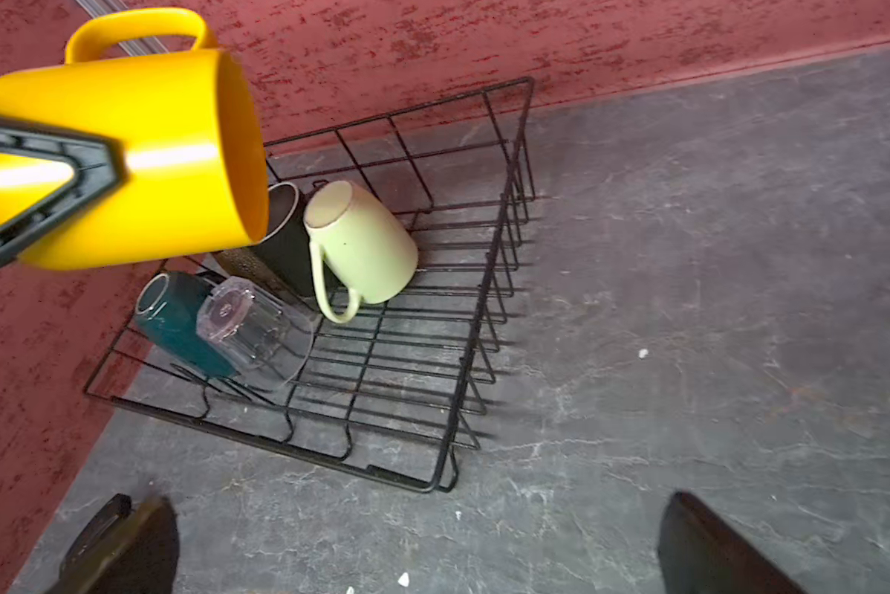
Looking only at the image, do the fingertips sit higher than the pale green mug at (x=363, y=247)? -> No.
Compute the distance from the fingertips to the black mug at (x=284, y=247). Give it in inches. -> Estimated at 17.3 inches.
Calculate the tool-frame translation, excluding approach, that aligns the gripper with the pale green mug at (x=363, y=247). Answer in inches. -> The alignment correction needed for the pale green mug at (x=363, y=247) in the gripper's own frame is 1.9 inches left and 4.9 inches down.
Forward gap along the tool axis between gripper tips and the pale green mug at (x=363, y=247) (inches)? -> 14.0 inches ahead.
